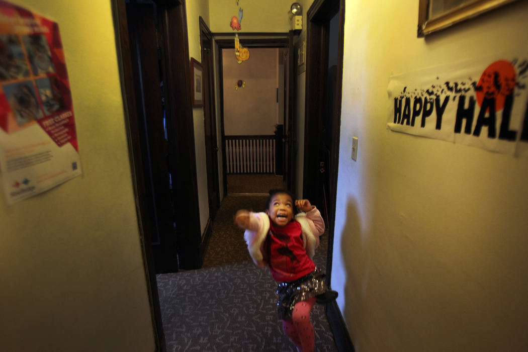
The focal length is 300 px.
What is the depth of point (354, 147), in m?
1.486
